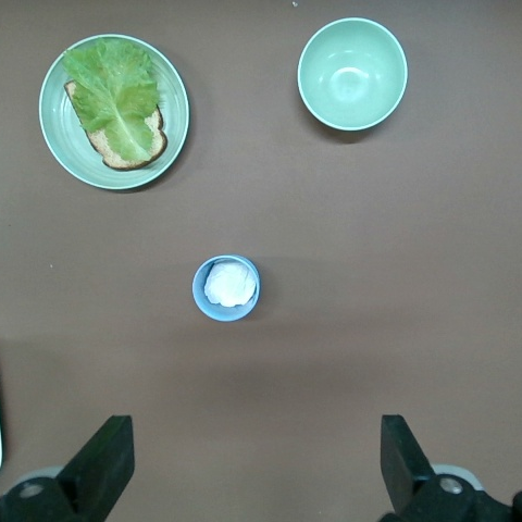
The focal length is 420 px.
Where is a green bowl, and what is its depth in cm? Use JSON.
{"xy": [352, 64], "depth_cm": 55.2}
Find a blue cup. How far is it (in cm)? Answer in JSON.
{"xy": [220, 312], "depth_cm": 55.2}
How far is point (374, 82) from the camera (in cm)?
55.1
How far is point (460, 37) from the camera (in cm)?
56.1
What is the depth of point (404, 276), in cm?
59.6
